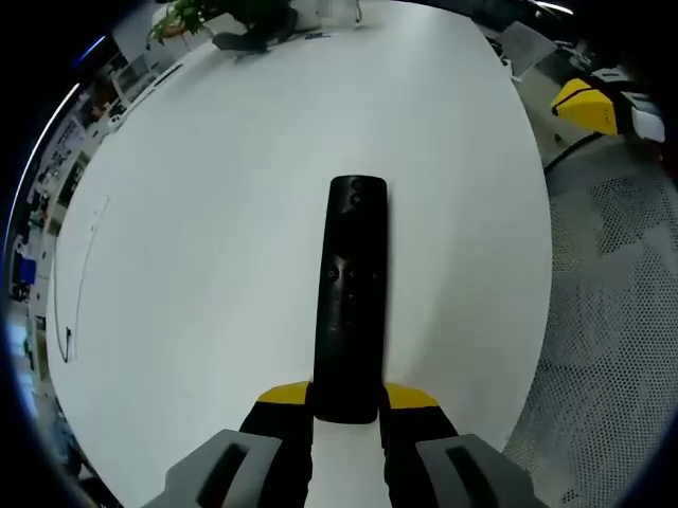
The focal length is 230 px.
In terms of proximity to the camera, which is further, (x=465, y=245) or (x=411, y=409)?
(x=465, y=245)

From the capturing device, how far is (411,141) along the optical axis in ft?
0.530

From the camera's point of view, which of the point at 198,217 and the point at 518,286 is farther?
the point at 198,217

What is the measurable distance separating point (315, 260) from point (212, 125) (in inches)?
8.74

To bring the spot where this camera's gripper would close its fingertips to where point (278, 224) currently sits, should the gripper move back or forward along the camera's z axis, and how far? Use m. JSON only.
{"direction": "forward", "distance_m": 0.025}

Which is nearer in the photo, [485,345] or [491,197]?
[485,345]

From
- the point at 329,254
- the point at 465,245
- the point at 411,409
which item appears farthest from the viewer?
the point at 465,245

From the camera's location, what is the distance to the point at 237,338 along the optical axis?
0.134 metres

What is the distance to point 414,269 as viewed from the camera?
0.455ft

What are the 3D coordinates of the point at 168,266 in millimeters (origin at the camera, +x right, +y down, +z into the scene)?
(-158, -5, 148)

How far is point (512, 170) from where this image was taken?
0.502 feet

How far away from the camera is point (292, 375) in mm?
128

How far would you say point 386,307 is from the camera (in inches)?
4.79

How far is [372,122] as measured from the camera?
16.8 centimetres

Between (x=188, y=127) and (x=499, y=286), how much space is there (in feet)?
1.260

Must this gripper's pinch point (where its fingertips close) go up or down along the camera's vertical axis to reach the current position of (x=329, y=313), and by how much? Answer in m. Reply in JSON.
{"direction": "up", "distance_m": 0.029}

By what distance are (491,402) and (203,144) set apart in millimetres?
354

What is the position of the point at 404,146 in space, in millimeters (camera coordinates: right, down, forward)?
(44, -104, 160)

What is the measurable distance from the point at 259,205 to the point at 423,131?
0.154 m

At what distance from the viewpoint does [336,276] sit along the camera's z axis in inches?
4.58

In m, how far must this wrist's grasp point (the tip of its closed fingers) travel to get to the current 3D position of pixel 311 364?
0.023

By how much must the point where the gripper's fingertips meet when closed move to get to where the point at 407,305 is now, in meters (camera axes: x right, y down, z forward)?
(0.037, -0.030, 0.010)

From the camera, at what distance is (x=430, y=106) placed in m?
0.173

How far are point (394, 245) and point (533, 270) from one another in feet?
0.382

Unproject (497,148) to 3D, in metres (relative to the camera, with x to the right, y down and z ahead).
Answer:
(0.143, -0.121, 0.159)

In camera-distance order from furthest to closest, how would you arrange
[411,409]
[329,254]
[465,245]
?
[465,245] → [329,254] → [411,409]

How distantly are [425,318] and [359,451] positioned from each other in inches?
3.96
